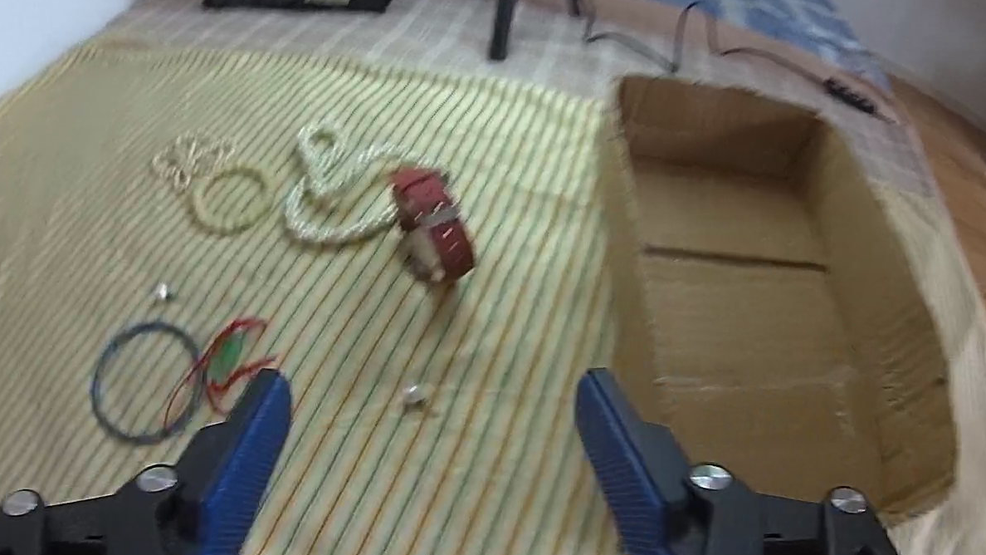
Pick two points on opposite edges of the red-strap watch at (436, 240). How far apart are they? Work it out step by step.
Physical size ≈ 5.8 cm
Opposite edges: (417, 167), (448, 283)
Size in the image = sqrt((448 - 417)^2 + (283 - 167)^2) = 120 px
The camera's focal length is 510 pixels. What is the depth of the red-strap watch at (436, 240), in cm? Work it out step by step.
Depth = focal length * physical size / size in the image = 510 * 5.8 / 120 = 24.6 cm
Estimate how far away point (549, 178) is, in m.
0.313
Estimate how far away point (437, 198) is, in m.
0.233
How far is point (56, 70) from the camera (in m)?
0.425
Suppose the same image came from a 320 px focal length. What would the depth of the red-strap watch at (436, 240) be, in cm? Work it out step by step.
Depth = focal length * physical size / size in the image = 320 * 5.8 / 120 = 15.5 cm
